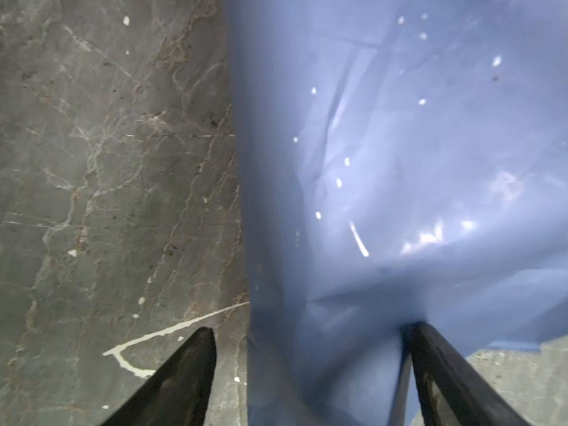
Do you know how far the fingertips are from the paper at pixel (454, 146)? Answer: around 7.5 centimeters
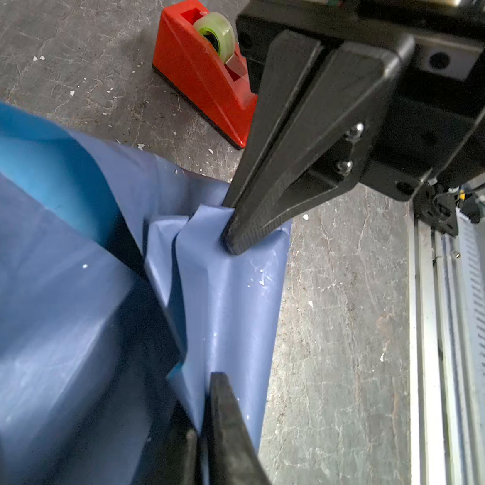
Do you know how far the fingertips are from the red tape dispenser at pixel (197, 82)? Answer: around 31.3 centimeters
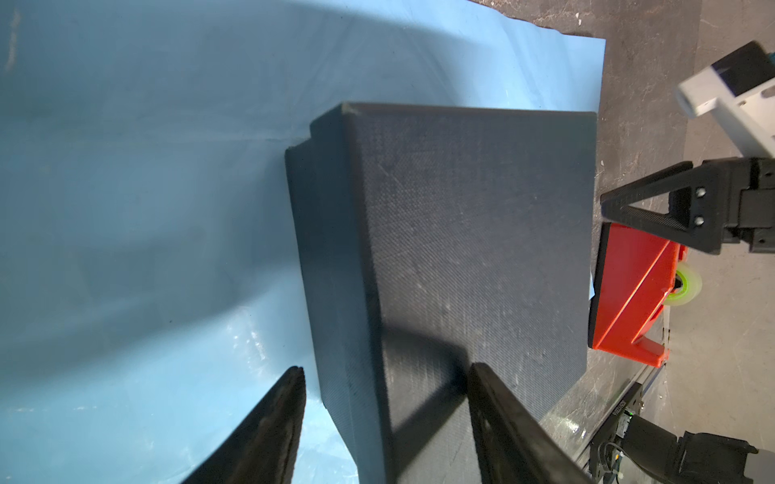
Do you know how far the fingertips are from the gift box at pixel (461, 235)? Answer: around 5.6 centimeters
